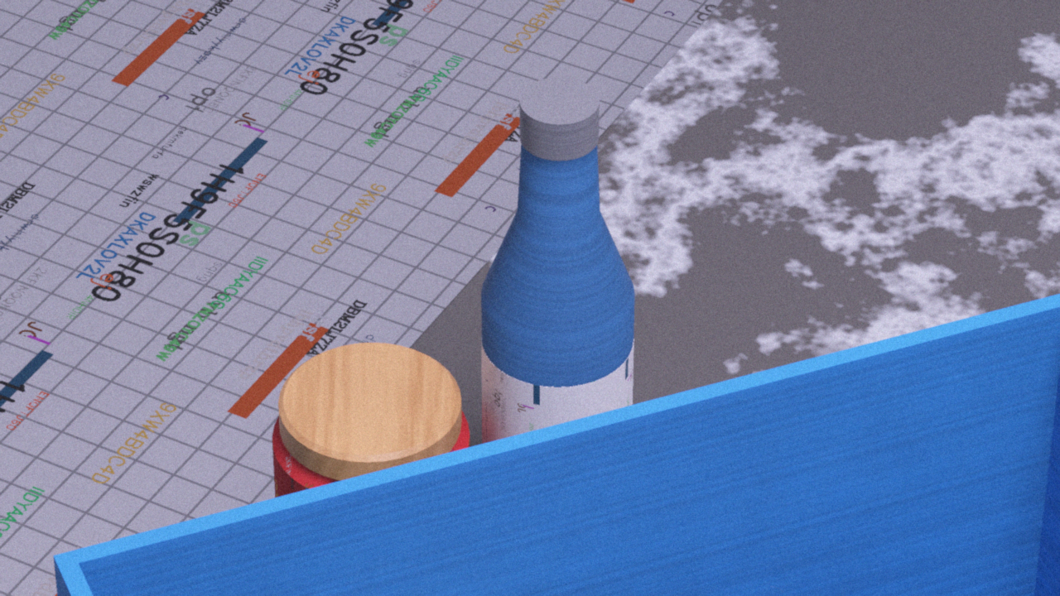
1. 3 meters: is pixel 879,528 farther than that from the camera?
(a) No
(b) Yes
a
2. Distance between pixel 879,528 and pixel 882,401 please
(a) 0.03 meters
(b) 0.02 meters
(c) 0.01 meters
(d) 0.06 meters
d
3. How far from the camera would you say pixel 882,401 is?
(a) 1.42 meters
(b) 2.90 meters
a
4. Is pixel 261,469 in front of pixel 582,555, as seen from the camera?
(a) No
(b) Yes
a
